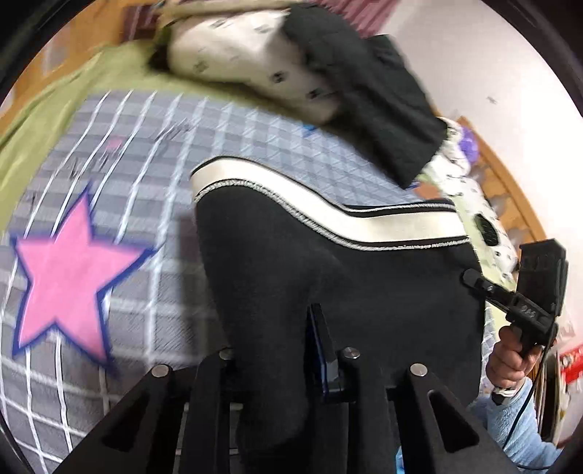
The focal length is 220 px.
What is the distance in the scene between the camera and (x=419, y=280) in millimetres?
180

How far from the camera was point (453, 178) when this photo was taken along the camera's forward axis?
84.9 cm

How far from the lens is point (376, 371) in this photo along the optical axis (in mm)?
67

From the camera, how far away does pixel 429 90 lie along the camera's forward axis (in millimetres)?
1218

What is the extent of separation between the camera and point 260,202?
0.474 ft

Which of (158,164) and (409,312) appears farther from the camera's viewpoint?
(158,164)

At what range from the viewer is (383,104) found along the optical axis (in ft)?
1.165

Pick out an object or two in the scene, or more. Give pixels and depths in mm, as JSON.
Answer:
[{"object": "grey checked bedspread", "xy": [153, 153], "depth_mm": 220}, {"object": "black pants", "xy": [364, 292], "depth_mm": 152}]

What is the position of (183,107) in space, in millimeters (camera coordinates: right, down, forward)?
(-157, -220, 258)

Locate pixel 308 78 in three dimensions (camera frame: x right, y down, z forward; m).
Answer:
(0.043, -0.362, 0.359)

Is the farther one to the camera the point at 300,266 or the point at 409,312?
the point at 409,312

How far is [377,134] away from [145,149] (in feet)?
1.334

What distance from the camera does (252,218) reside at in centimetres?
13.6

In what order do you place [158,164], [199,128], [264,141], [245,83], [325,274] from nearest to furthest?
[325,274] → [158,164] → [199,128] → [264,141] → [245,83]

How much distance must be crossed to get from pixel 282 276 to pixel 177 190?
164 millimetres

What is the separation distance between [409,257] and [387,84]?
401 millimetres

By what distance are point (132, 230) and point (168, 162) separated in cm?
10.3

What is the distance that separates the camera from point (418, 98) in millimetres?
377
